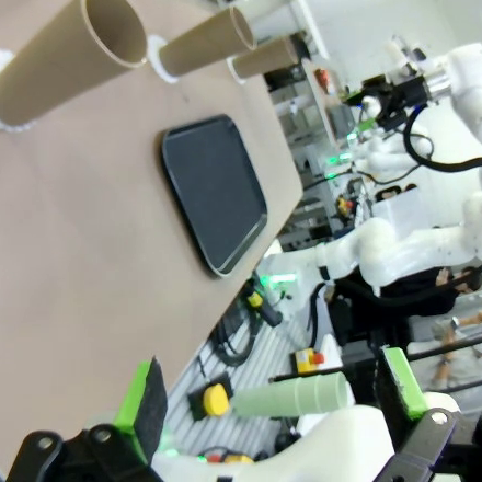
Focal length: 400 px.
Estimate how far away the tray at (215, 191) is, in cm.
74.0
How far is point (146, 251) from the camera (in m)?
0.515
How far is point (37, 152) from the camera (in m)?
0.384
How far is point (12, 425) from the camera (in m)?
0.275
